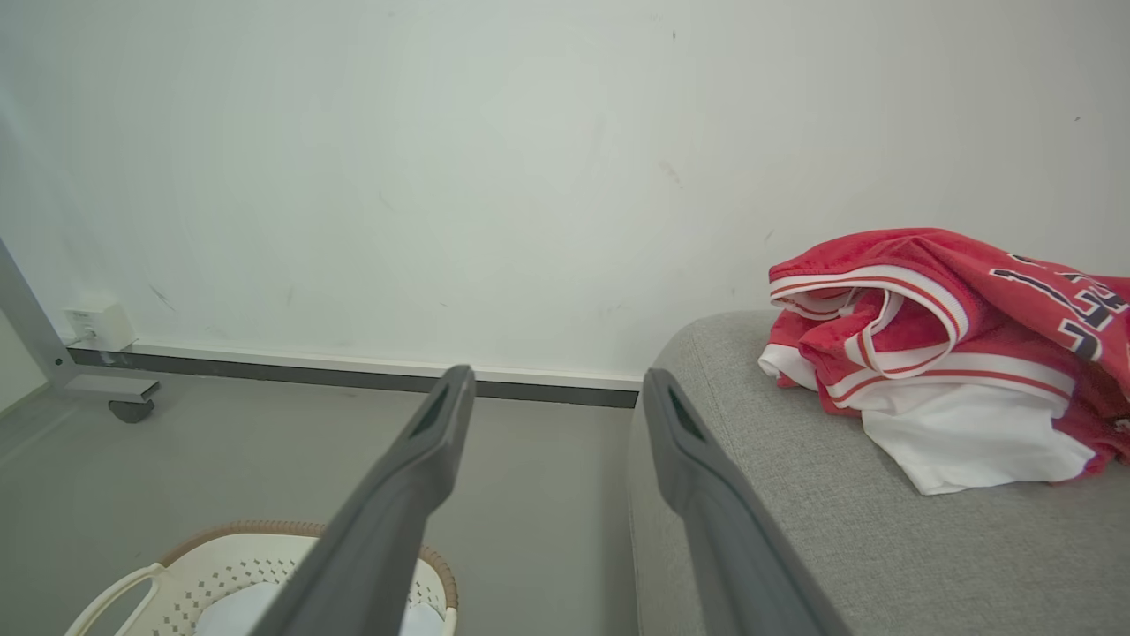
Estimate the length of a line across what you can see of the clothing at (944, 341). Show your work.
Actual size ≈ 15.6 cm
Edge pixels: (944, 230), (944, 493)
Size in pixels = 493 - 230 = 263 px
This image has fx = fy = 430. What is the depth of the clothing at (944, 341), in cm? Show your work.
Distance = focal length * actual size / size in pixels = 430 * 15.6 / 263 = 25.5 cm
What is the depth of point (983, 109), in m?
0.521
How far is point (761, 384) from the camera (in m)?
0.340
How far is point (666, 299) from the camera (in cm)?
70.7
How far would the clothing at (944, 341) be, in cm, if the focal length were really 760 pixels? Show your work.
Distance = focal length * actual size / size in pixels = 760 * 15.6 / 263 = 45.1 cm
